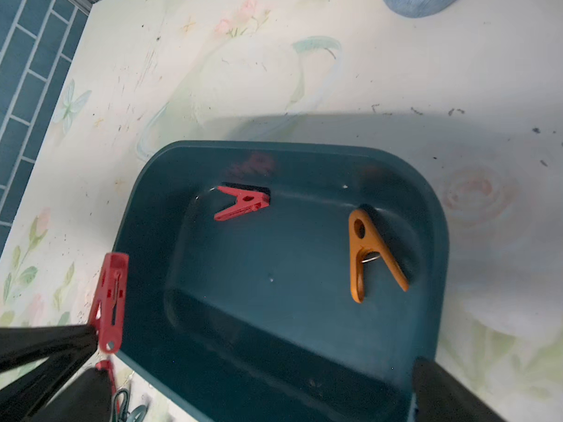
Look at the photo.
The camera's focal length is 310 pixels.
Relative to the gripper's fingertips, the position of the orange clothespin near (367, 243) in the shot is higher.
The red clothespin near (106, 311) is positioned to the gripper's left.
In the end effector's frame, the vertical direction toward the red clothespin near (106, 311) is down.
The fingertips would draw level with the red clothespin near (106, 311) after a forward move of 2.9 in.
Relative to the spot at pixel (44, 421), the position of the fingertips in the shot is higher.
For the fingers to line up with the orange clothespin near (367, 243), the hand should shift 3.0 in right.
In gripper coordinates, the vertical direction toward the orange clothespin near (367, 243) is down.
